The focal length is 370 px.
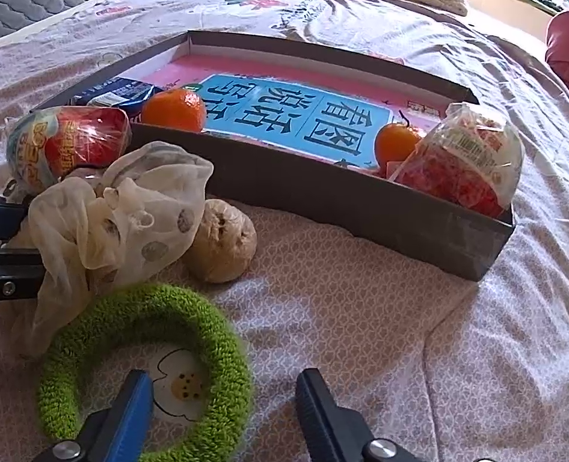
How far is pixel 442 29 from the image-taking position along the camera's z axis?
0.594m

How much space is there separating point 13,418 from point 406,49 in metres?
0.565

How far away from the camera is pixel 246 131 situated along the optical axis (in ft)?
0.792

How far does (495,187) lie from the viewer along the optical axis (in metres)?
0.153

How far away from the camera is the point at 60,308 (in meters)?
0.097

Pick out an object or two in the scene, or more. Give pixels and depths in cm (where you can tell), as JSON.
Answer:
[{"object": "fuzzy green ring", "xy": [212, 343]}, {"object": "brown ball", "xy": [221, 241], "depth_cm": 14.0}]

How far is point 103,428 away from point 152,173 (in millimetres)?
89

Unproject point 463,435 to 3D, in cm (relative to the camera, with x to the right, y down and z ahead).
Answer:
(7.1, 7.3, 11.2)

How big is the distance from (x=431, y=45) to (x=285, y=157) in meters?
0.474

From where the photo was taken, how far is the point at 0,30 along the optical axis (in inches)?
21.89

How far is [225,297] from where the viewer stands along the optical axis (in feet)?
0.471

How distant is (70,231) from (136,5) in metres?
0.688

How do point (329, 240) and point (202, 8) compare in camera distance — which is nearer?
point (329, 240)

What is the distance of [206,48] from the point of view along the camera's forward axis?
369mm

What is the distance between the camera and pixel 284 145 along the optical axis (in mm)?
233

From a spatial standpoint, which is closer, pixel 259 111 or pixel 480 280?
pixel 480 280

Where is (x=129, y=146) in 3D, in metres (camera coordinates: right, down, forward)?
(-0.084, -0.049, 0.189)

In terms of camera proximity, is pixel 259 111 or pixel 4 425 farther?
pixel 259 111
